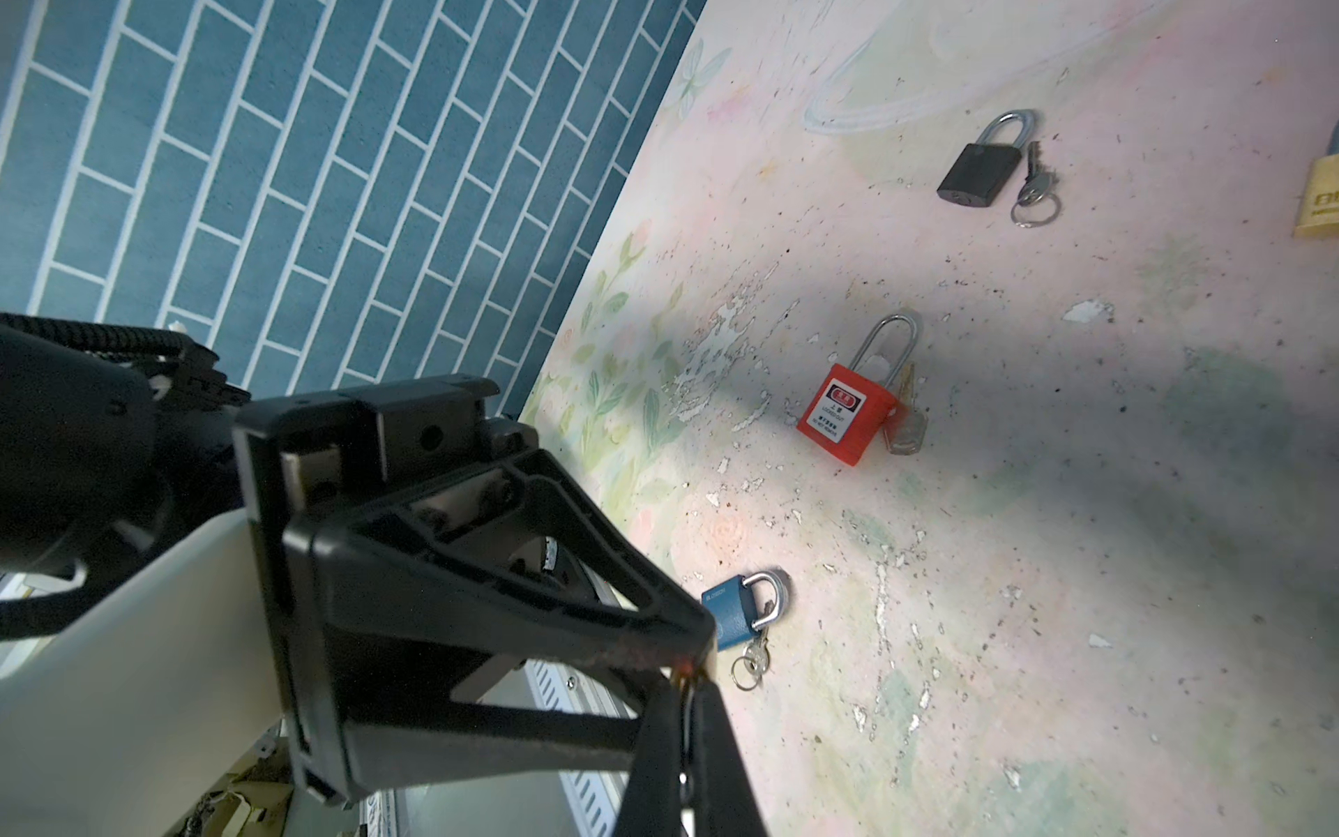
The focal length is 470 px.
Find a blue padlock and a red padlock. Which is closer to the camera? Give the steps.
Blue padlock: pixel (732, 602), depth ≈ 30.3 cm
Red padlock: pixel (848, 411), depth ≈ 27.4 cm
Depths: 27.4 < 30.3
Closer: red padlock
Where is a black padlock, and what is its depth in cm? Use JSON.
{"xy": [978, 176], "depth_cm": 26.6}
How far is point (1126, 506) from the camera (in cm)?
19.2
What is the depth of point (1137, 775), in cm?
17.0
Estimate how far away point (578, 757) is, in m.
0.102
